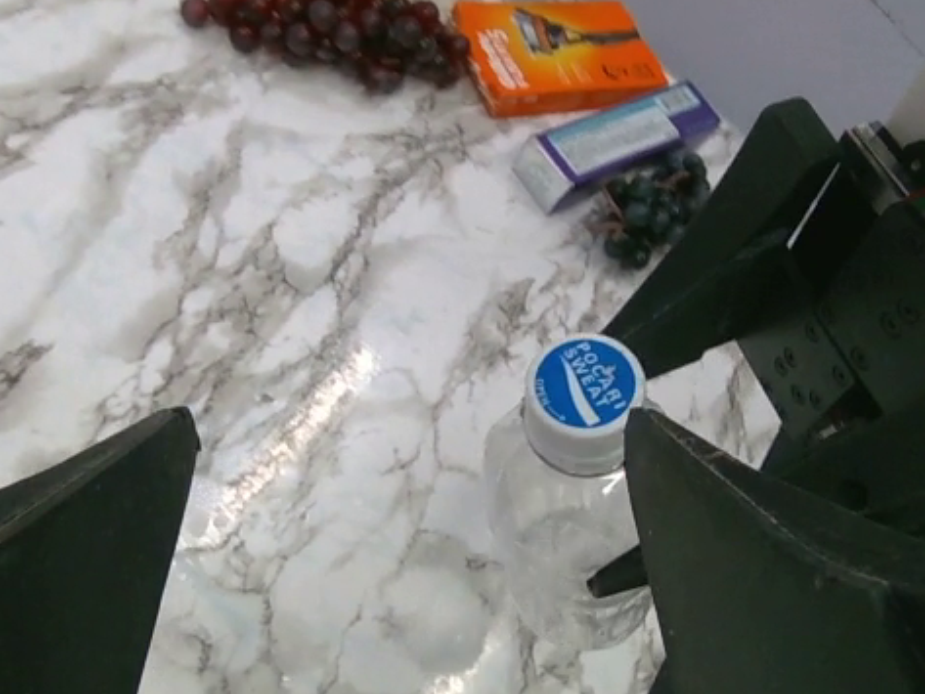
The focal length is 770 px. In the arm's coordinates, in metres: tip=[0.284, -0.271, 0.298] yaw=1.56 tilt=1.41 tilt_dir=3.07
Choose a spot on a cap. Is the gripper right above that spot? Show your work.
Cap: at (585, 386)
Spot straight below the gripper: (245, 640)
Offset right in the picture ≈ 0.050 m
Offset up in the picture ≈ 0.025 m
Picture right, in the arm's axes = (cos(yaw), sin(yaw)) = (cos(1.56), sin(1.56)) = (0.011, 1.000)
Picture up, in the arm's axes = (-sin(yaw), cos(yaw)) = (-1.000, 0.011)
Move = offset right × picture right + offset up × picture up = 0.050 × (0.011, 1.000) + 0.025 × (-1.000, 0.011) = (-0.024, 0.050) m
Goal = tip + move = (0.284, -0.271) + (-0.024, 0.050) = (0.260, -0.221) m
Length of the move = √((-0.024)² + 0.050²) = 0.055 m
Lined up (within 0.02 m)? 0.055 ≥ 0.02, so no
